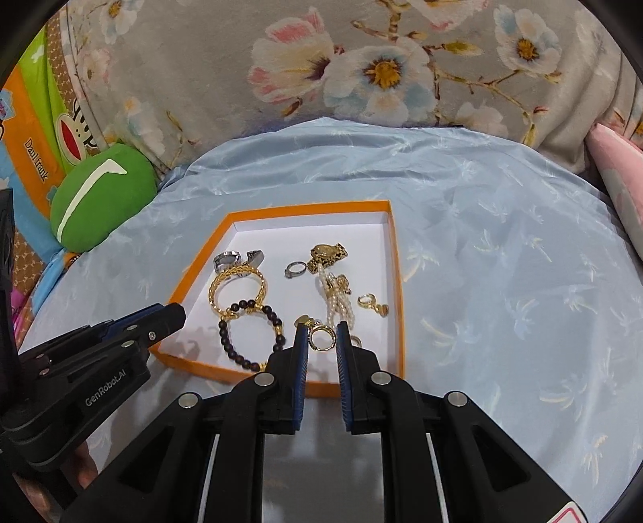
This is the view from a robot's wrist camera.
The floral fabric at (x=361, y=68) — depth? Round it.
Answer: About 13 in from the camera.
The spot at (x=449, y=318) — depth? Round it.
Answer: About 7 in from the camera.
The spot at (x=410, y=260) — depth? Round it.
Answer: About 9 in from the camera.
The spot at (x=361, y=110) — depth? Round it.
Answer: About 16 in from the camera.
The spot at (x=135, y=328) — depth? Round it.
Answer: About 4 in from the camera.
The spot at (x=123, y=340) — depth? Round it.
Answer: About 3 in from the camera.
